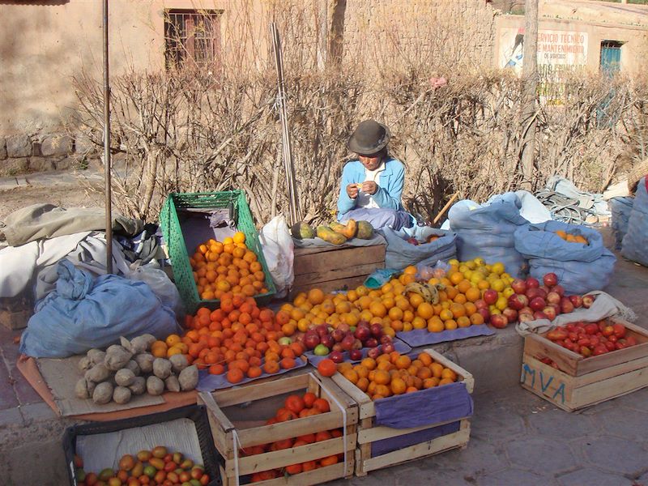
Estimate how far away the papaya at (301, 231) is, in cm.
524.6
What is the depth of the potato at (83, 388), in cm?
337.7
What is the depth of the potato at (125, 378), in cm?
338.7
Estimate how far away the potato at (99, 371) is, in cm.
338.3
